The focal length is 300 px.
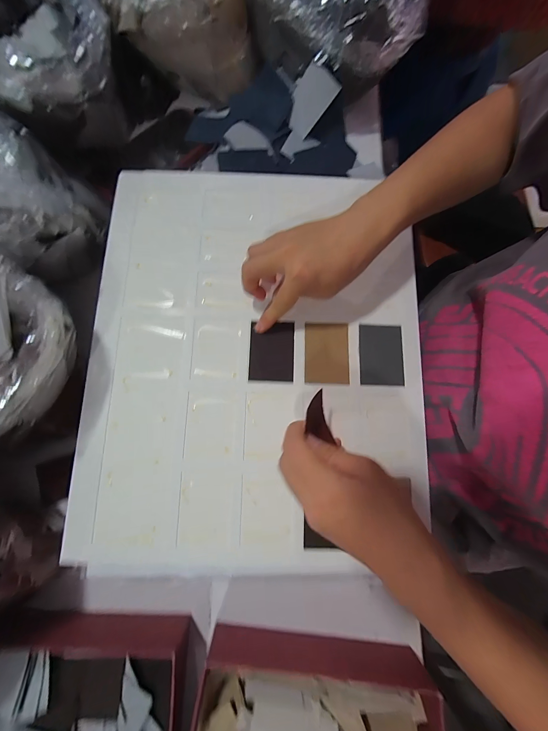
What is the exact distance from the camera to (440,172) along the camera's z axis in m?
0.267

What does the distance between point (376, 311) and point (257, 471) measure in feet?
0.697

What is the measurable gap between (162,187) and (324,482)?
0.377m

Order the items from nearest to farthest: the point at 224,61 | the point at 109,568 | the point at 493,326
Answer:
the point at 493,326, the point at 109,568, the point at 224,61

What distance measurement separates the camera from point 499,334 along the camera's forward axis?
24.1 cm

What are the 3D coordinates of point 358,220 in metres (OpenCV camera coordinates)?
(0.075, -0.128, 0.264)

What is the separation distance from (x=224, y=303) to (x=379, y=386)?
191mm

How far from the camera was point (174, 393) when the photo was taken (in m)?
0.310

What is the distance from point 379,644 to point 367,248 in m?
0.394

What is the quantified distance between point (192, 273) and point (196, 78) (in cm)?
29.3

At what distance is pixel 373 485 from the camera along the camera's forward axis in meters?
0.208

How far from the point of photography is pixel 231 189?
0.356 metres

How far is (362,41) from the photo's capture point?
34.5 cm

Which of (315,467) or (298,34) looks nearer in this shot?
(315,467)

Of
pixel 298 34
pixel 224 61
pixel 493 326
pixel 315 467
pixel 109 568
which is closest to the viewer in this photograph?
pixel 315 467

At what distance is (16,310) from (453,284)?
459 mm

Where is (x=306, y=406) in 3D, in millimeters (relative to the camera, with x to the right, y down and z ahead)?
(34, 42, 310)

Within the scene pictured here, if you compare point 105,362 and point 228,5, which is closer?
point 105,362

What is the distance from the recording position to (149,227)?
0.352m

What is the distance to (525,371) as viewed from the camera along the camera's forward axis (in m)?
0.217

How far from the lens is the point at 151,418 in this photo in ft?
1.001

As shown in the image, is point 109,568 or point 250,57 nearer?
point 109,568

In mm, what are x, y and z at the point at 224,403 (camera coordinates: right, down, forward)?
(-51, 39, 310)
